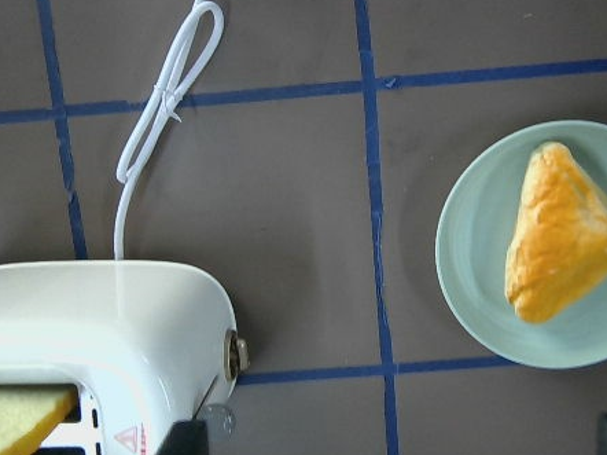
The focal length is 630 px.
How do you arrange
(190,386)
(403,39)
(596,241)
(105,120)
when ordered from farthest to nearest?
(105,120) > (403,39) > (596,241) > (190,386)

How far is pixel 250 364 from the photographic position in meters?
0.550

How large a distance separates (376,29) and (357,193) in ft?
0.422

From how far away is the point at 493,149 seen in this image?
46.7 cm

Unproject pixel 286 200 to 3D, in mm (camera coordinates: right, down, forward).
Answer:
(-14, -22, 516)

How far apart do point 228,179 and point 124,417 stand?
0.202 meters

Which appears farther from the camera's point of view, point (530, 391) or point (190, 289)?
point (530, 391)

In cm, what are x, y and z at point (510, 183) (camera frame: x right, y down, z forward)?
(16.3, -3.4, 48.8)

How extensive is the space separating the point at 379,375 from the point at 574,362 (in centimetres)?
15.9

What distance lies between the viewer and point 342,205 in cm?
51.3

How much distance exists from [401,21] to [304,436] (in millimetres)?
357

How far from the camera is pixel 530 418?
1.769 feet

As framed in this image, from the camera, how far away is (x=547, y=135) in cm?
47.0

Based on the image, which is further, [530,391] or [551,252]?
[530,391]

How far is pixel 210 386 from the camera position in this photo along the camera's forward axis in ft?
1.485

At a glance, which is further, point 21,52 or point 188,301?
point 21,52

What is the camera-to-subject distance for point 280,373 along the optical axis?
0.550 m

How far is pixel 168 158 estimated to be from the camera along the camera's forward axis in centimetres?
51.7

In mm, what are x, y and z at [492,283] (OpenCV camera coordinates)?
(153, 46, 509)

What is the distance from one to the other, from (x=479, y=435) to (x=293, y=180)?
27.2 centimetres

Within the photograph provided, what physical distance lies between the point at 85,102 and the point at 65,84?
0.021 m

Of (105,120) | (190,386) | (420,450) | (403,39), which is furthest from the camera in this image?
(420,450)

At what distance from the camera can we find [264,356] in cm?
54.8
